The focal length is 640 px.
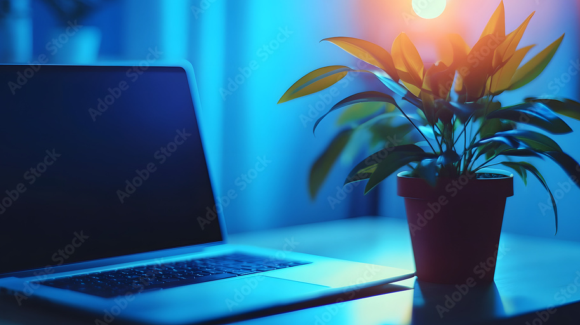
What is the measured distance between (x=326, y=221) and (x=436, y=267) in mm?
679

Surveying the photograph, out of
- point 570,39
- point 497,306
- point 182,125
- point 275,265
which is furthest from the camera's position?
point 570,39

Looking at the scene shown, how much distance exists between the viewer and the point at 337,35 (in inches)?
59.1

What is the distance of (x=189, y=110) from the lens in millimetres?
1048

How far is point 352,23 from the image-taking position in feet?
5.07

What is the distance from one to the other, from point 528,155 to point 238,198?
0.65m

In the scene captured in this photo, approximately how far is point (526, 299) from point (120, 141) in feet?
1.99

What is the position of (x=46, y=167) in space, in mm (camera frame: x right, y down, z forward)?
(-333, 7, 872)

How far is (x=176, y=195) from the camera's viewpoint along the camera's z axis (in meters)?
1.00

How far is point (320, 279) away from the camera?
31.0 inches

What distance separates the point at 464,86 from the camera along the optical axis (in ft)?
2.71

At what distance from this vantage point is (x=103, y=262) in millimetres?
873

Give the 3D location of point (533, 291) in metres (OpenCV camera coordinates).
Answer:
(0.31, 0.17, 0.82)

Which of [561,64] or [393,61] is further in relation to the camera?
[561,64]

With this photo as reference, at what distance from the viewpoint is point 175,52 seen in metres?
1.19

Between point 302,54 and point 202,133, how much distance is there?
1.49ft

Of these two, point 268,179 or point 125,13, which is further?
point 268,179

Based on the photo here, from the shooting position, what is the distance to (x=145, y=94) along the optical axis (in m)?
1.00

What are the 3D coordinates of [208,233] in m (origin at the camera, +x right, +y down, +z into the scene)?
(-0.13, 0.11, 1.01)

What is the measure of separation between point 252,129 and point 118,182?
0.45 m

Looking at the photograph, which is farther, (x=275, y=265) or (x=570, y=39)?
(x=570, y=39)

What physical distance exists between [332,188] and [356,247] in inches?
15.1

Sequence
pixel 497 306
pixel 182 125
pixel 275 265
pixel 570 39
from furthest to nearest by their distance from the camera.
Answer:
pixel 570 39
pixel 182 125
pixel 275 265
pixel 497 306
